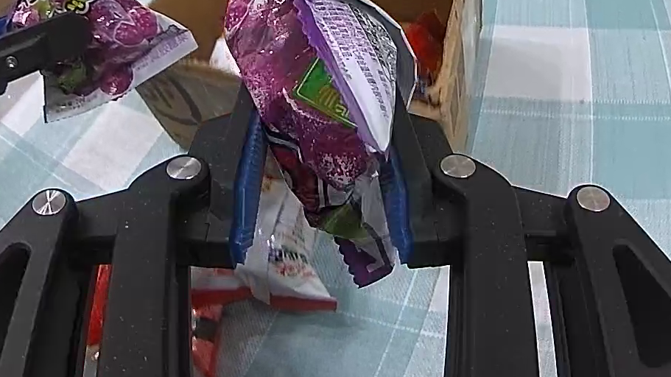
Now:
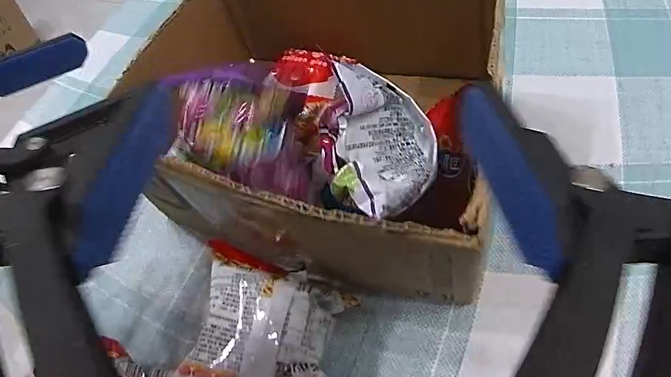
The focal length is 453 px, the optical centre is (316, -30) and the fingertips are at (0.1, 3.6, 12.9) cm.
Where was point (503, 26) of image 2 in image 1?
out of view
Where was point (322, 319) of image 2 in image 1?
[311, 214]
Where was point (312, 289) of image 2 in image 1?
[300, 188]
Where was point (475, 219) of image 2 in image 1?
[438, 93]
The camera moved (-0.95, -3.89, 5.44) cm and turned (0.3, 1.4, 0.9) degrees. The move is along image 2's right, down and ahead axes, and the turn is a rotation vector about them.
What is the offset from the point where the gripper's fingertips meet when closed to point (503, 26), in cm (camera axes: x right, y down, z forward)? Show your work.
In image 1: out of view, so can't triangulate
Depth ≈ 23.6 cm
Right of the camera ≈ 10.4 cm
Down from the camera ≈ 3.1 cm
From the fingertips = (right, down, depth) - fingertips = (10.4, 3.1, 23.6) - (0.1, 3.6, 12.9) = (10.3, -0.5, 10.7) cm
Between the fingers? no
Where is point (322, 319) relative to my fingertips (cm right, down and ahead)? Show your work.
In image 1: (311, 214)
Lens distortion: too large to triangulate
Depth ≈ 19.2 cm
Right of the camera ≈ 0.4 cm
Down from the camera ≈ 19.0 cm
From the fingertips = (right, down, depth) - fingertips = (0.4, 19.0, 19.2) - (0.1, 3.6, 12.9) = (0.3, 15.4, 6.3) cm
Between the fingers? no
